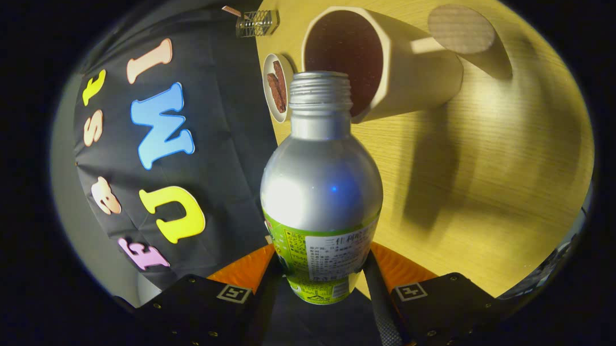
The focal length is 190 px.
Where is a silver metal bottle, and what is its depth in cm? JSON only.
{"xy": [321, 193], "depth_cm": 7.3}
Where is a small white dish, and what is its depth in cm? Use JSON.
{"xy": [280, 116], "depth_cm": 48.6}
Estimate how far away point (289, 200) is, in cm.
7.5
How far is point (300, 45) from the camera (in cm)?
29.3
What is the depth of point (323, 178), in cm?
7.4
